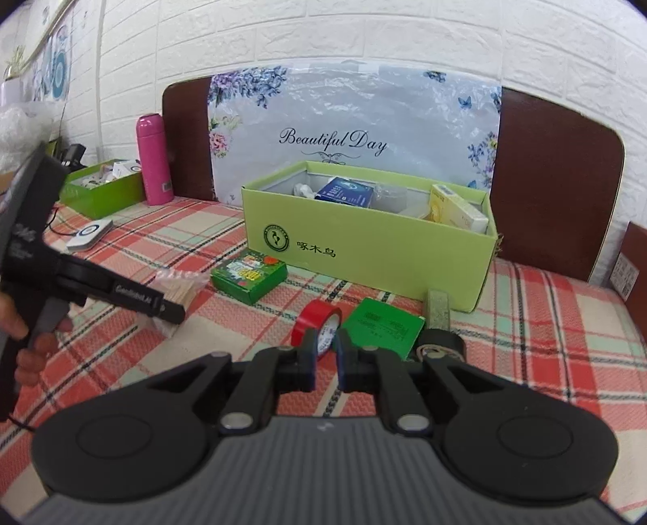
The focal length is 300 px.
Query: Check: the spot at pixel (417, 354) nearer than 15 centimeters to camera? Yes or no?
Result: No
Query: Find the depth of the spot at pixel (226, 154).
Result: 51.2 centimeters
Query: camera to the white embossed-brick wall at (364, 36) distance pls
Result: 35.4 centimeters
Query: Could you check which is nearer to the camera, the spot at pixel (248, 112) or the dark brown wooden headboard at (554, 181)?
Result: The dark brown wooden headboard at (554, 181)
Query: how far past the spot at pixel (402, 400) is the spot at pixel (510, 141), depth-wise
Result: 25.9 centimeters
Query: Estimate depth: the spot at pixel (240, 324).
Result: 26.9 centimeters
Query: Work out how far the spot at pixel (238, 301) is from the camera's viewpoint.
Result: 29.9 centimeters
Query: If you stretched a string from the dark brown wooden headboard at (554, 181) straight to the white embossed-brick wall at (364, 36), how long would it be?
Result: 34.6 centimeters
